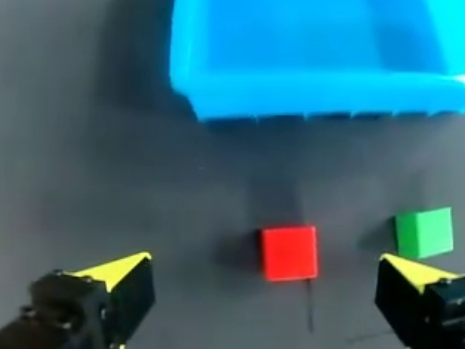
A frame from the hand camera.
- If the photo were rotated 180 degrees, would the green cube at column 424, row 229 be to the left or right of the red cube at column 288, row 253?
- Left
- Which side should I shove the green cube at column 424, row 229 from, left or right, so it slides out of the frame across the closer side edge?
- Left
